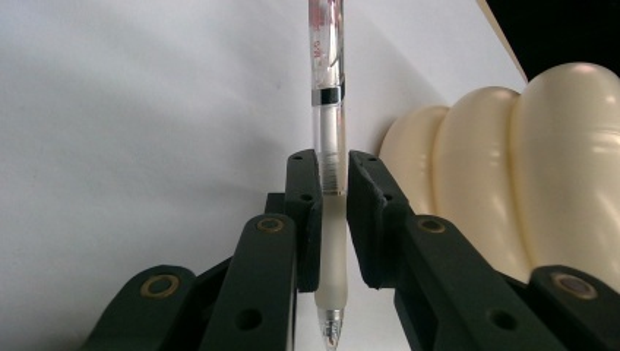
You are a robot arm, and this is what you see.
Find the distance between point (22,313) and the camera.
0.070 m

Has point (24,127) got more than 0.03 m of space between it and the camera? True or false?
true

So how far away from us is point (337,59) in this picture?
0.092 m

please estimate depth for point (417,135)
0.154 m

